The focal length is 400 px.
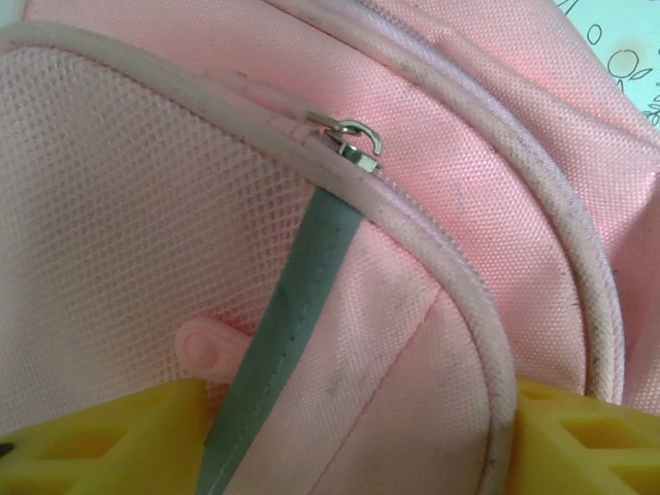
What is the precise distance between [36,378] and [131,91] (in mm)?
73

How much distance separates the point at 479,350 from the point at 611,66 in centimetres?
12.3

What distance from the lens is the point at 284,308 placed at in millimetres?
76

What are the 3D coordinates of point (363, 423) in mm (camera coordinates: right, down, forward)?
(6, 35, 80)

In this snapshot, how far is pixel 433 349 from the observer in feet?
0.243

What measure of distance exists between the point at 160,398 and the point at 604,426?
8.2 cm

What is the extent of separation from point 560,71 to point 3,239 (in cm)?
12.9

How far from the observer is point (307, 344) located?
0.076 m

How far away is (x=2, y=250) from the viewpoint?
0.299 ft

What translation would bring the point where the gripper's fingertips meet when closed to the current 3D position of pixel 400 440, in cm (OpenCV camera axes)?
(1.1, 0.4, -1.5)

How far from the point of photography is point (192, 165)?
0.256 feet

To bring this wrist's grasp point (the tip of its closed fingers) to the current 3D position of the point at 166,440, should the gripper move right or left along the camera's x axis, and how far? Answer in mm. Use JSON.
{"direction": "left", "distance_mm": 34}

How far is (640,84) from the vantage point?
134 mm

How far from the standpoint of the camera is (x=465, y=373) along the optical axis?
0.074m

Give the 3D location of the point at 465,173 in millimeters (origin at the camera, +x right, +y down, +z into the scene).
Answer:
(28, -16, 86)

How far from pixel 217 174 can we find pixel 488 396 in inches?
2.60

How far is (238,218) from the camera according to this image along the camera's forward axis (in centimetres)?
7.8

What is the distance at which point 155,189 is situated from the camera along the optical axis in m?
0.081

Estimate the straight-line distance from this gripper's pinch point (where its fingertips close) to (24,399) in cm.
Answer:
7.9

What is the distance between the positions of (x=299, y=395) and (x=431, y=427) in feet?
0.086

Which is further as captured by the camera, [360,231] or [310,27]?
[310,27]

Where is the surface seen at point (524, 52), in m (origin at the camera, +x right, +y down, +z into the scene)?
(0.042, -0.043, 0.087)

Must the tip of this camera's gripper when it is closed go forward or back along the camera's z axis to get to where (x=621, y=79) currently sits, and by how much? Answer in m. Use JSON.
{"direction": "forward", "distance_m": 0.042}
